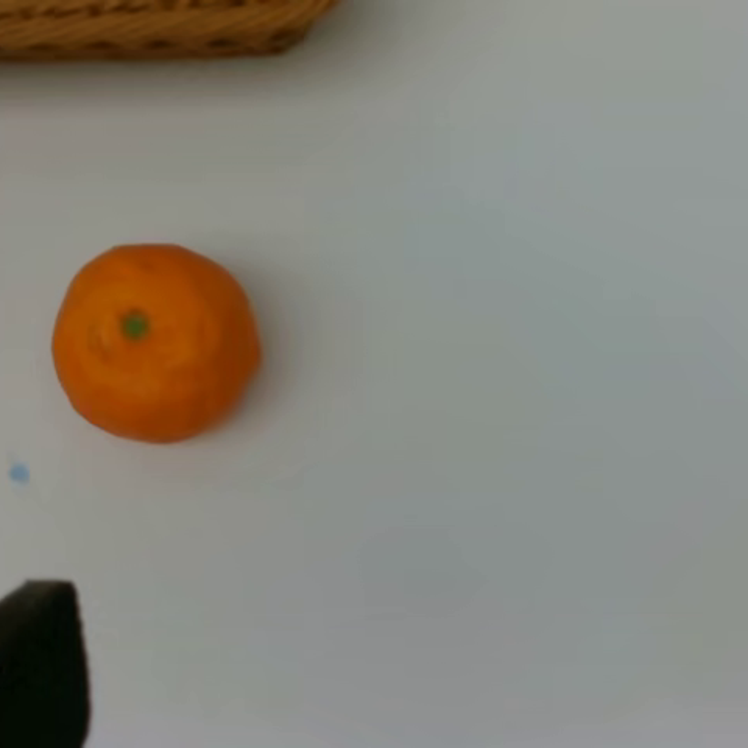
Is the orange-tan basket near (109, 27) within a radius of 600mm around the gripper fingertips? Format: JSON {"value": true}
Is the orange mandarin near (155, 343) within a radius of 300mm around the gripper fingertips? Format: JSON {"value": true}
